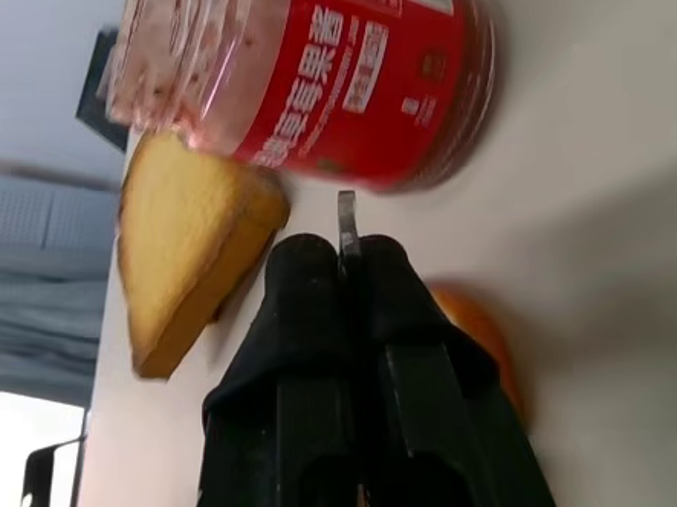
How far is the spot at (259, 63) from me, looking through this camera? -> Estimated at 12.3 cm.
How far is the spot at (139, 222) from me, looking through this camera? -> Estimated at 32.8 cm.
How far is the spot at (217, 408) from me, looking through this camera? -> Estimated at 6.8 cm.
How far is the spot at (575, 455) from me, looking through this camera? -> Estimated at 11.5 cm.
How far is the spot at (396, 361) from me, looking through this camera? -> Estimated at 6.9 cm.
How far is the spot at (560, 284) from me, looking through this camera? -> Estimated at 12.4 cm.
